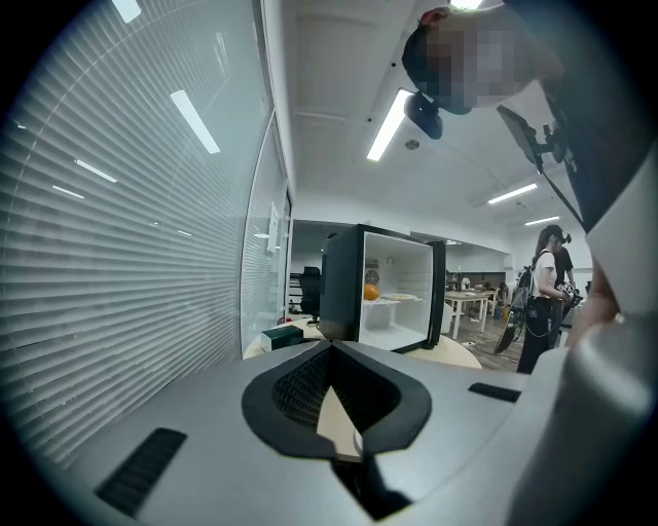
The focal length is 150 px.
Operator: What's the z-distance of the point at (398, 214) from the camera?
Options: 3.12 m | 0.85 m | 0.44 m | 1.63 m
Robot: 3.12 m
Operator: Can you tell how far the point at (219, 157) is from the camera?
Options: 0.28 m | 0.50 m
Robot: 0.50 m
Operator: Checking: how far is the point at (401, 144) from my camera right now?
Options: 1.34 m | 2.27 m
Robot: 2.27 m
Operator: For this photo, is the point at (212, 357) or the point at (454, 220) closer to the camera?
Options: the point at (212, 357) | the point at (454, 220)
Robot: the point at (212, 357)
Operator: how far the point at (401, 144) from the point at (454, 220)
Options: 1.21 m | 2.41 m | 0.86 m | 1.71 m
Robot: 2.41 m
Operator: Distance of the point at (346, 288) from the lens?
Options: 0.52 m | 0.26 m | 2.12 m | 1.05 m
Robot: 0.52 m
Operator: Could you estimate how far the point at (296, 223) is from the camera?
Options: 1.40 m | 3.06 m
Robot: 3.06 m
